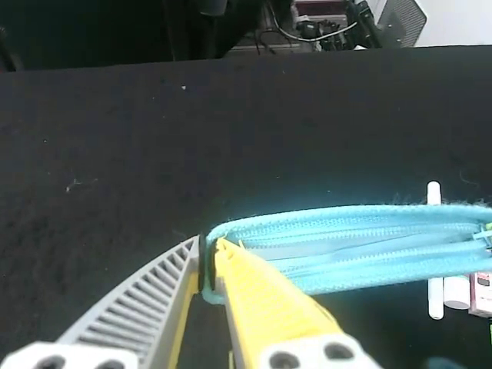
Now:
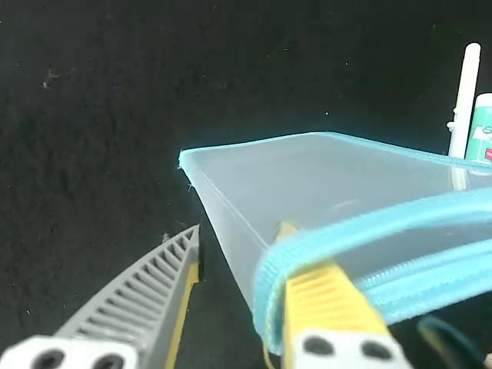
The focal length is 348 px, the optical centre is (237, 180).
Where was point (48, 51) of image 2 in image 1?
[77, 165]
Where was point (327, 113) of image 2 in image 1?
hidden
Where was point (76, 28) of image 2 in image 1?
[105, 149]
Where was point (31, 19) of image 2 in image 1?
[69, 140]
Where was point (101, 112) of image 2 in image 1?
[111, 215]
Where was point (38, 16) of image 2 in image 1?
[76, 139]
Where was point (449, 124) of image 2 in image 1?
hidden
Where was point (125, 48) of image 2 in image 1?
[143, 167]
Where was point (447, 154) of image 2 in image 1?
hidden
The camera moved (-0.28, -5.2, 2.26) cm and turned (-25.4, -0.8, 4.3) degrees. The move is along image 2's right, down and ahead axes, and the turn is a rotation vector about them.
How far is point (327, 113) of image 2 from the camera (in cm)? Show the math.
In image 1: hidden, so can't triangulate
Estimated depth ≈ 31.9 cm
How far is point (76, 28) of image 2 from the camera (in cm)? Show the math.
In image 1: (105, 149)
Lens distortion: small
Without the rotation = (105, 149) rotated by (25.4, 0.8, -4.3) degrees = (83, -12)
Shift in y = -12 - 28 = -40 px
Pixels from centre = -12 - 180 = -192 px
Depth = (focal length * move down - pixels from centre * move ahead) / shift = (348 * (-5.2) - (-192) * 2.26) / (-40) = (-1809.6 - (-433.92)) / (-40) = -1375.68 / (-40) = 34.4 cm
